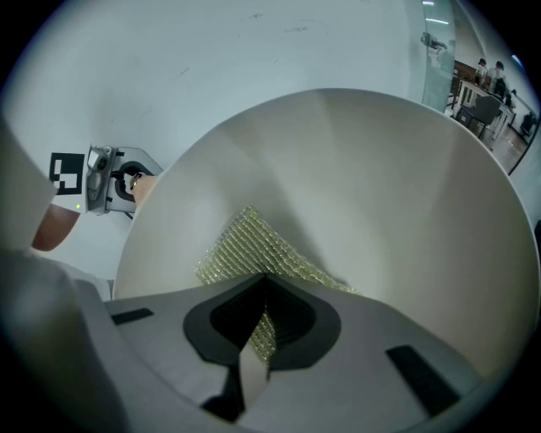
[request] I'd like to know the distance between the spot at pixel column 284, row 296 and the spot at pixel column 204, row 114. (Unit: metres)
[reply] around 0.517 m
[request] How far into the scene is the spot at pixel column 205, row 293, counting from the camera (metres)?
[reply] around 0.066 m
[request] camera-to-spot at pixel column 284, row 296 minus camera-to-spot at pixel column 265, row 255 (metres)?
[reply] around -0.045 m
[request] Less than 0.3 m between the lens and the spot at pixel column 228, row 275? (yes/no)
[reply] yes
